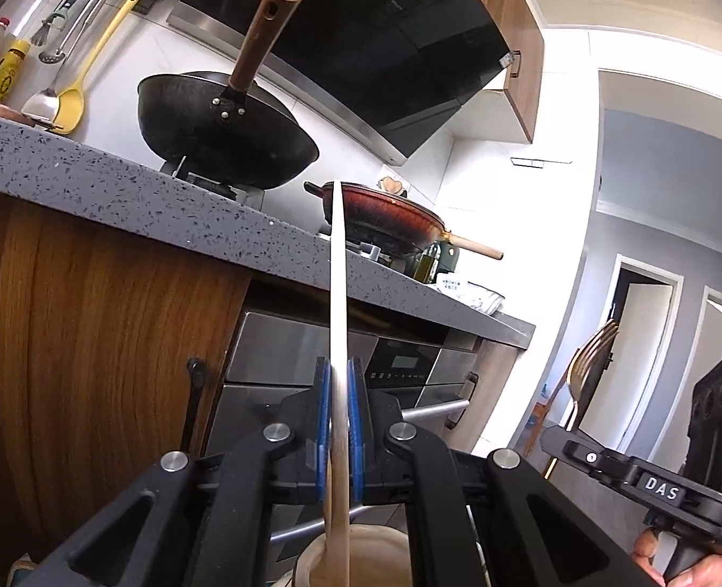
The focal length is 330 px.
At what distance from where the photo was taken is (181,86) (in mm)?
333

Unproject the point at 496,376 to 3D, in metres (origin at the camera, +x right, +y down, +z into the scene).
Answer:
(0.419, 0.255, 0.929)

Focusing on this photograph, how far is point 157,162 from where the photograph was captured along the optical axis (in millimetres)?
616

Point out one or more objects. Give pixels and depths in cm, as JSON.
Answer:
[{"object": "speckled grey stone bench", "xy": [89, 179], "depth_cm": 14.0}, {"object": "black wok", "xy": [225, 134], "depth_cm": 38.8}]

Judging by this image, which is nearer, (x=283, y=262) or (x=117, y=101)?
(x=283, y=262)

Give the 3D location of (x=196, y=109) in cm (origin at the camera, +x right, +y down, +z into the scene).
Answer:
(-21.6, -24.7, 35.1)

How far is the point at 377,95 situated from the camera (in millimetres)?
862

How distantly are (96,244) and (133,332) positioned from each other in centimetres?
7.6

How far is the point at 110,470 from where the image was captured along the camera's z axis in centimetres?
21.4

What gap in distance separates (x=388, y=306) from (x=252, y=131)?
302 mm

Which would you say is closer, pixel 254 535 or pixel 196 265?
pixel 254 535

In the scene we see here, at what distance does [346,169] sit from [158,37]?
70.5 cm

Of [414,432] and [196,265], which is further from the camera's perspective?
[196,265]

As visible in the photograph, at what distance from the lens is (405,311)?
40.9 centimetres

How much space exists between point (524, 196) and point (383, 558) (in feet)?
4.218

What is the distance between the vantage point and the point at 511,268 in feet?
3.696

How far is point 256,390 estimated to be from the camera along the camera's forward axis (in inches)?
12.49

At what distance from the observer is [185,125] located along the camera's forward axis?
36.8 centimetres
